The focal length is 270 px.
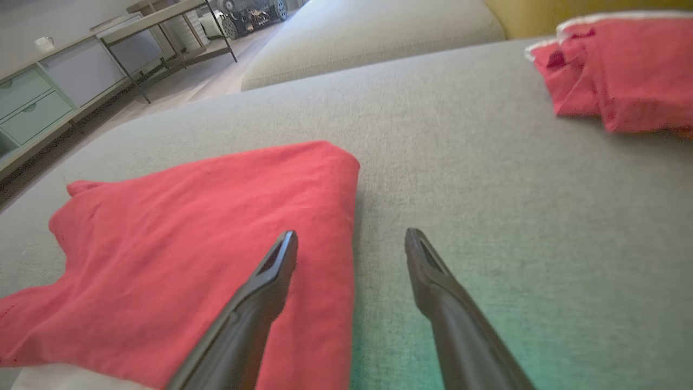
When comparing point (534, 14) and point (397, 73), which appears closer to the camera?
point (397, 73)

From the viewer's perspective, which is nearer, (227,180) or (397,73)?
(227,180)

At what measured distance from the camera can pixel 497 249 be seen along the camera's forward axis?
126 millimetres

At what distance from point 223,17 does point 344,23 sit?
9.613ft

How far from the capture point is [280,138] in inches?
9.44

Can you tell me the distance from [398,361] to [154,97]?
8.489ft

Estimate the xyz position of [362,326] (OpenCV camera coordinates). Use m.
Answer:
(0.007, 0.050, 0.122)

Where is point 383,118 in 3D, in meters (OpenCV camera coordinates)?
(0.030, -0.080, 0.219)

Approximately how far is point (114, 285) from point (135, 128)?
386 mm

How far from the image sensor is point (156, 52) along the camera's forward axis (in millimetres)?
2271

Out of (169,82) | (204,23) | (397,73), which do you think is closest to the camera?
(397,73)

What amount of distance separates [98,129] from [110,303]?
8.048 ft

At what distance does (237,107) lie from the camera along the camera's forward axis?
32.8cm

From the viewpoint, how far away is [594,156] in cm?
14.4

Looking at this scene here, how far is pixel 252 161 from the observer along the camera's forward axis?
157mm

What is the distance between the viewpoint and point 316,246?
0.391 ft

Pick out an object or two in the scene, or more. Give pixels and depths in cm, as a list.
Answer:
- red cloth (190, 233): 13.2 cm

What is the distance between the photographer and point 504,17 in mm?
488
